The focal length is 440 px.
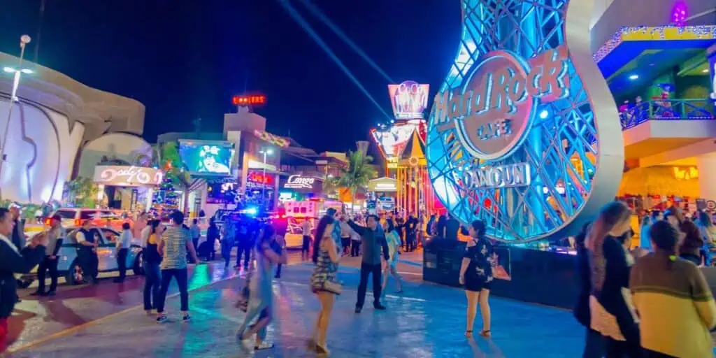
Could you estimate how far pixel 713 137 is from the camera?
1488cm

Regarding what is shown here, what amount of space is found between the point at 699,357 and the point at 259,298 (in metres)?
4.24

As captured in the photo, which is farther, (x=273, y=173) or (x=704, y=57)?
(x=273, y=173)

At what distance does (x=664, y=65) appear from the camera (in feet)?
57.1

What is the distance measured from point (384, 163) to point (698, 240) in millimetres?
55878

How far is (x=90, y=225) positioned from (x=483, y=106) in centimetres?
1012

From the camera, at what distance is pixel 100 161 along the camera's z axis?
44531 millimetres

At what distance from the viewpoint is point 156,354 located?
5.18 metres

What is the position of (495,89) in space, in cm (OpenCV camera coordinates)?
(334, -217, 1062)

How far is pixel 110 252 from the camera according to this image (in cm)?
1159

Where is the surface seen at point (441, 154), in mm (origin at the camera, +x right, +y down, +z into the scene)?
(2472, -714, 12938)

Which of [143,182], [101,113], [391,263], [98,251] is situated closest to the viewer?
[391,263]

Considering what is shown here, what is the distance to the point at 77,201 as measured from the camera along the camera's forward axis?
3653cm

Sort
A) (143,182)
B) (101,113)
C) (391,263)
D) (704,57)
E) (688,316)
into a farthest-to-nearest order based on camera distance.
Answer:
(101,113) > (143,182) > (704,57) > (391,263) > (688,316)

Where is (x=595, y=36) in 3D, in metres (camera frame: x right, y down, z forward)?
(11.59, -6.95, 21.34)

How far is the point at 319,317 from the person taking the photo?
5348 mm

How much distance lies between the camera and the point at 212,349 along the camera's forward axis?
17.7 ft

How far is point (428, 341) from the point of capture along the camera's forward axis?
582 cm

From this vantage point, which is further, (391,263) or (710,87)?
(710,87)

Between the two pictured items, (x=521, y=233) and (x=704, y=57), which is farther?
(x=704, y=57)

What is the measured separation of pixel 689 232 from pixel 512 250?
131 inches

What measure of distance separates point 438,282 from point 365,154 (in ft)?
185

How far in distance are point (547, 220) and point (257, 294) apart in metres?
7.32
